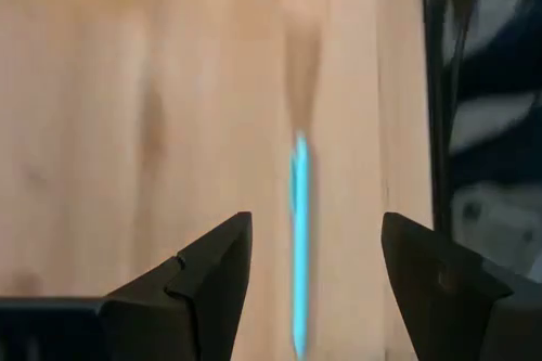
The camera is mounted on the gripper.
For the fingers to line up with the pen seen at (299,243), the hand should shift 5 mm to the left.
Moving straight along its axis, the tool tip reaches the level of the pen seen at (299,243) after 115 mm.
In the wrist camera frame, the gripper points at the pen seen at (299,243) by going down.
